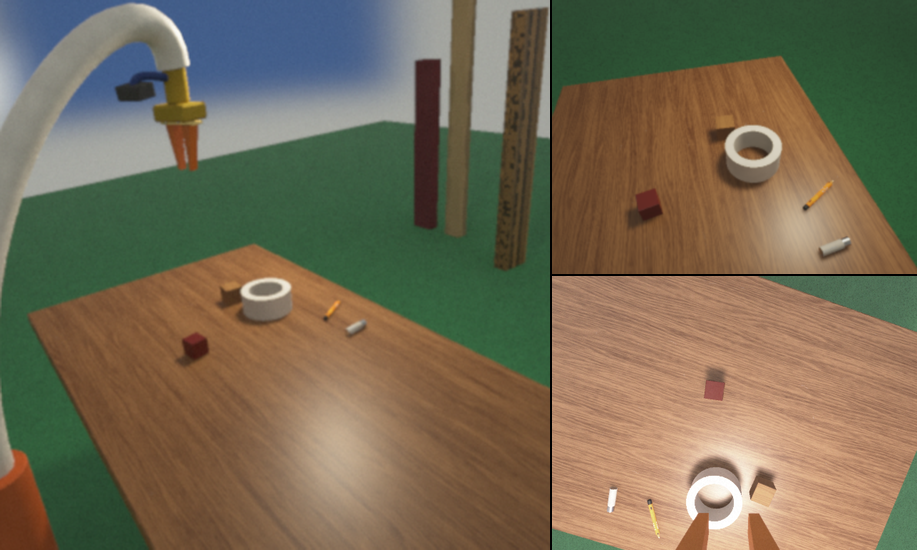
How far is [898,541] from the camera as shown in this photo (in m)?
1.18

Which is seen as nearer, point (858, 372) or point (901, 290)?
point (858, 372)

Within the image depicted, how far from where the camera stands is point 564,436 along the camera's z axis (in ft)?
1.56

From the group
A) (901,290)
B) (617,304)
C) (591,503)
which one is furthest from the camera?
(901,290)

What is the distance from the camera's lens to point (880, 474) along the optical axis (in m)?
0.49

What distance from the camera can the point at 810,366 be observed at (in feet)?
1.52

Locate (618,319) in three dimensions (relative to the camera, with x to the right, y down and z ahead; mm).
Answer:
(-226, -183, 452)

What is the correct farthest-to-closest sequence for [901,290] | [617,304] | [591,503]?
[901,290]
[591,503]
[617,304]

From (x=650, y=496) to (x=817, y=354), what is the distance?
0.45 meters

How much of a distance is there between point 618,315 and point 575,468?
32.7 centimetres

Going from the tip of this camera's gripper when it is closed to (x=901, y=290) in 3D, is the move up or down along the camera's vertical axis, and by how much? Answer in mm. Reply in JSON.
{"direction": "up", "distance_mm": 625}

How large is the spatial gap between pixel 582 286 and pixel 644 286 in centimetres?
11.8

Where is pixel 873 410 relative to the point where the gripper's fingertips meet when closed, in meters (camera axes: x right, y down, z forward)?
(0.288, -0.072, 0.335)

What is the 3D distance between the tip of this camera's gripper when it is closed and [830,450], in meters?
0.40

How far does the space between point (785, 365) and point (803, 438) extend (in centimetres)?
15.6

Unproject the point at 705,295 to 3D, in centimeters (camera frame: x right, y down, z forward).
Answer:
(-5.7, -22.7, 44.9)

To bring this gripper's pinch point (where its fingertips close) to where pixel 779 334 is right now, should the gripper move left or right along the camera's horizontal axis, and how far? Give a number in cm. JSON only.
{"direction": "right", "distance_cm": 9.2}

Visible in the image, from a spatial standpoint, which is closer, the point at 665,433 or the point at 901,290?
the point at 665,433

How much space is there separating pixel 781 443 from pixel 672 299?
35.9cm

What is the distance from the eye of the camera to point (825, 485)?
491mm

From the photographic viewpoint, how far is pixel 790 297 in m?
0.45

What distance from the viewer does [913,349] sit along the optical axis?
0.46 m

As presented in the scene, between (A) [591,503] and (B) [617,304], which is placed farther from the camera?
(A) [591,503]

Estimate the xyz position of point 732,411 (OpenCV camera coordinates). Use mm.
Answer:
(-5, -4, 473)

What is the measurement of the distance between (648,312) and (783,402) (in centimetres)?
31.9

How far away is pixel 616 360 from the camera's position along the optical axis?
0.46 m

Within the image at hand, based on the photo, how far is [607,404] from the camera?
0.47 m
